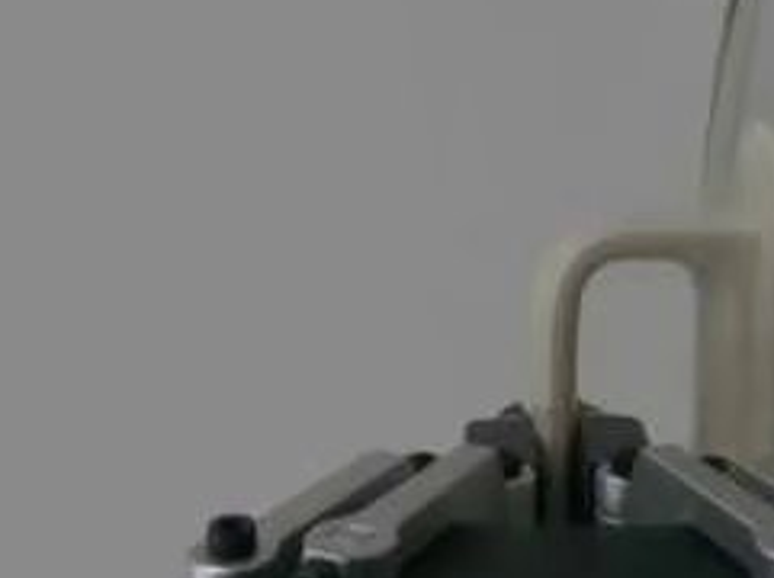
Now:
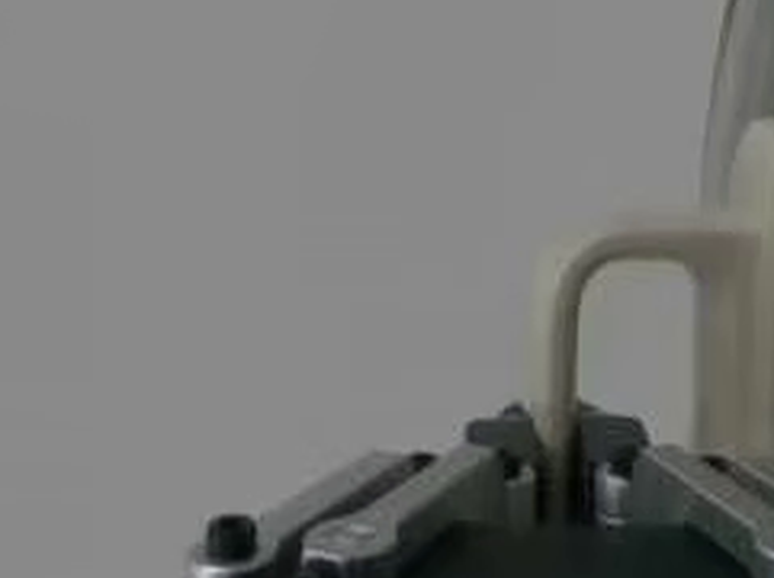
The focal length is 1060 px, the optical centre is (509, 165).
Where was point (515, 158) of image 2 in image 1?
[650, 47]
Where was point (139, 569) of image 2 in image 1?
[271, 437]
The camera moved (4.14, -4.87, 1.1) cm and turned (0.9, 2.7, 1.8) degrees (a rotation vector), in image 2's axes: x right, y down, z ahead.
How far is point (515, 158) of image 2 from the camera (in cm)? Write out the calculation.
Match in image 1: (650, 47)
Lens distortion: small
Without the rotation = (650, 47) rotated by (-0.9, -2.7, -1.8) degrees = (596, 61)
Disparity in y = 61 - 158 = -97 px
Pixels from centre = 61 - 165 = -104 px
Depth = (focal length × move down - pixels from centre × move ahead) / disparity = (1060 × (-4.87) - (-104) × 1.1) / (-97) = (-5162.2 - (-114.4)) / (-97) = -5047.8 / (-97) = 52.0 cm
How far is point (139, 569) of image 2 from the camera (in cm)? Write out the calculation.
Match in image 1: (271, 437)
Lens distortion: small
Without the rotation = (271, 437) rotated by (-0.9, -2.7, -1.8) degrees = (226, 466)
Disparity in y = 466 - 569 = -103 px
Pixels from centre = 466 - 165 = 301 px
Depth = (focal length × move down - pixels from centre × move ahead) / disparity = (1060 × (-4.87) - 301 × 1.1) / (-103) = (-5162.2 - 331.1) / (-103) = -5493.3 / (-103) = 53.3 cm
